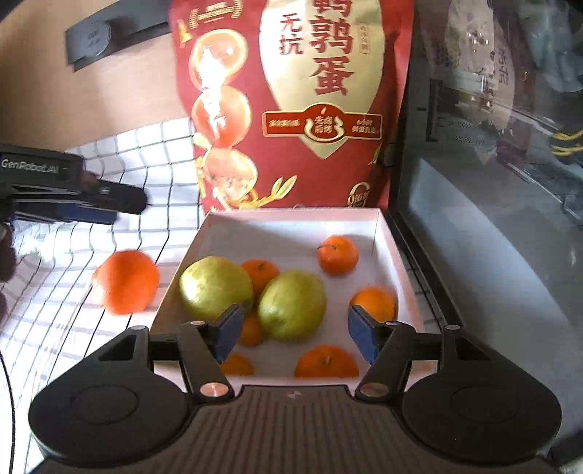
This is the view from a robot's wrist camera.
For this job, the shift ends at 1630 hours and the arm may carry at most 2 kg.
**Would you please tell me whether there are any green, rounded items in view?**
Yes, there are green, rounded items in view.

**How far does the camera sit from pixel <181, 114>?**
13.7 inches.

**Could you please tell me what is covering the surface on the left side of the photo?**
A white checked cloth

**depth from camera for the white box located at <292, 224>**
12.1 inches.

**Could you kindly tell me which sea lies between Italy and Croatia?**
The Adriatic Sea lies between Italy and Croatia.

**Tell me how far into the scene the checked cloth located at <120, 233> sits, measured from the camera.**
14.3 inches.

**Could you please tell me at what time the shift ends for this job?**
1630 hours

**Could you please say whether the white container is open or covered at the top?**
Open at the top

